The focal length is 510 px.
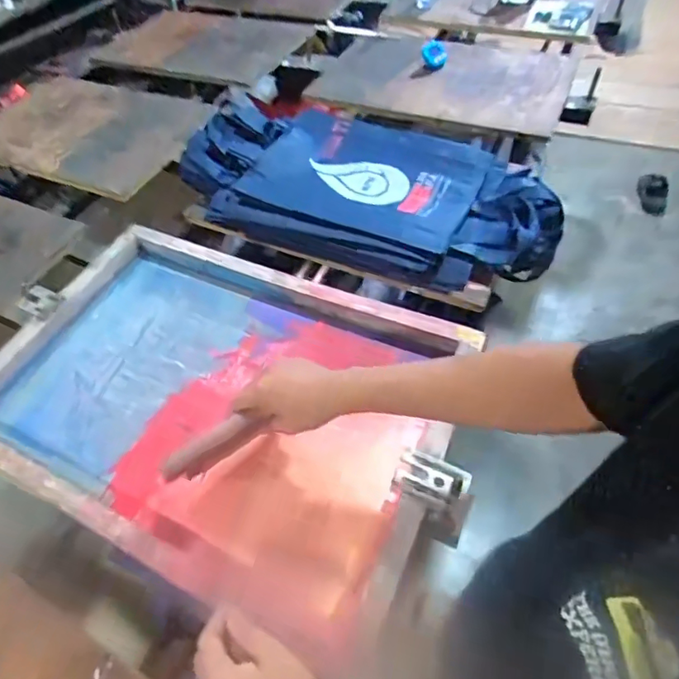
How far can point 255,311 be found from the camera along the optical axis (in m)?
0.806

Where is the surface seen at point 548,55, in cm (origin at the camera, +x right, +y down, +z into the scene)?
(60.8, -82.9, 147.0)

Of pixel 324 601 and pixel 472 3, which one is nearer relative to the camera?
pixel 324 601

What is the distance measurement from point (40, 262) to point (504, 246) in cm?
91.1

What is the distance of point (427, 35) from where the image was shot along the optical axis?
60.24 inches

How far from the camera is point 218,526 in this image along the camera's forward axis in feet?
2.066

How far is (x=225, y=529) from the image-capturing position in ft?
2.063

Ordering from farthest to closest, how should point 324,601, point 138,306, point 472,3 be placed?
point 472,3
point 138,306
point 324,601

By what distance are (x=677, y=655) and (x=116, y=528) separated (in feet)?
1.750

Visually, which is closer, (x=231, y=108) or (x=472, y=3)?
(x=231, y=108)

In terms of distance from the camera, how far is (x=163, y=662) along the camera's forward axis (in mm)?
784

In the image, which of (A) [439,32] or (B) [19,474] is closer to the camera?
(B) [19,474]

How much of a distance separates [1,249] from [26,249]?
0.045 meters

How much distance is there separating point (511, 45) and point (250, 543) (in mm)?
1538

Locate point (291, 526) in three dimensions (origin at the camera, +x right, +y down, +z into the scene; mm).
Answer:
(-60, 224, 635)

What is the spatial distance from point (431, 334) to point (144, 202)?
794 millimetres

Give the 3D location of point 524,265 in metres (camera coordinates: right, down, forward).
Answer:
(0.309, -0.127, 0.879)

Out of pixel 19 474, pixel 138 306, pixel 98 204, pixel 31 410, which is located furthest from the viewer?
pixel 98 204

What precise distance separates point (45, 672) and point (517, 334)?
1656 mm

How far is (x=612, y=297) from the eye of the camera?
6.043 feet

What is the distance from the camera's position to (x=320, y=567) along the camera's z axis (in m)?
0.603

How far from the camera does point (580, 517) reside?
454mm

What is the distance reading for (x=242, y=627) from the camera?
1.560 feet
